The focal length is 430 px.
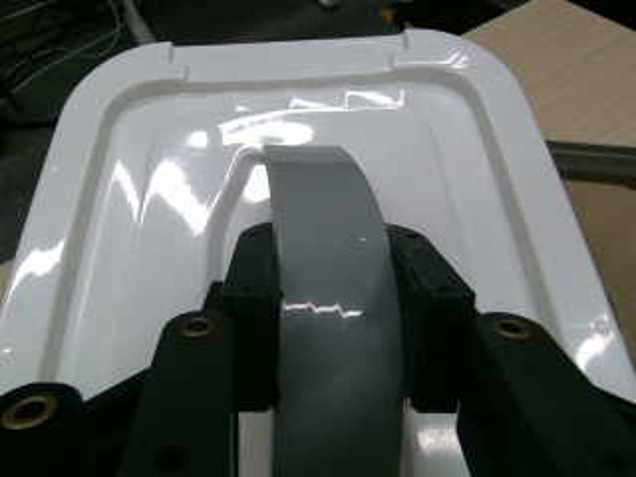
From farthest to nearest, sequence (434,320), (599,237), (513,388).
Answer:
(599,237) → (434,320) → (513,388)

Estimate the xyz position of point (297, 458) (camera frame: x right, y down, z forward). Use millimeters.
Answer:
(-4, 45, 87)

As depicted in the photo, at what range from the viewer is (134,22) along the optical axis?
175.4cm

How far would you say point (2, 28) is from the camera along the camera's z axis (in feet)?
6.30

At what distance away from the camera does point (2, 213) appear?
1.30 m

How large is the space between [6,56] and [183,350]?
7.618ft

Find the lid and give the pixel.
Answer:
[171, 199]

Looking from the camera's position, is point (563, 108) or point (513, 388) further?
point (563, 108)

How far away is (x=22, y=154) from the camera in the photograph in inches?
57.00

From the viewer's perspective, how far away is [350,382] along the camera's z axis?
9.0 centimetres

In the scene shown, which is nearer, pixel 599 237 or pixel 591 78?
pixel 599 237

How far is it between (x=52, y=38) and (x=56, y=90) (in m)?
0.40

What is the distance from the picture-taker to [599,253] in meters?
0.38

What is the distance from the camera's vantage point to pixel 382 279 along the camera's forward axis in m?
0.10

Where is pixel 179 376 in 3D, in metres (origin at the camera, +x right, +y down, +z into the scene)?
(-0.021, 0.021, 0.064)

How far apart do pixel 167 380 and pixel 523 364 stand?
0.05m

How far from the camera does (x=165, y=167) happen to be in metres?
0.21
